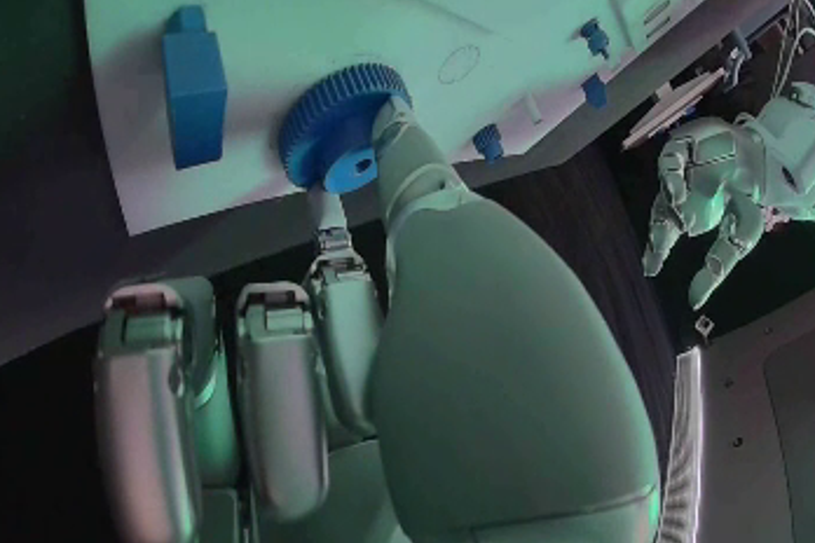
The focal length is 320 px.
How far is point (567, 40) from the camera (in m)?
0.16
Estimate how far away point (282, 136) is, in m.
0.11
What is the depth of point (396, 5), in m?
0.09
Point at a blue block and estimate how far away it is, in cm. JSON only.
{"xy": [190, 55], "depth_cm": 5.2}
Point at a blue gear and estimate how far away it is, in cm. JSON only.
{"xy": [326, 136], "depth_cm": 11.2}
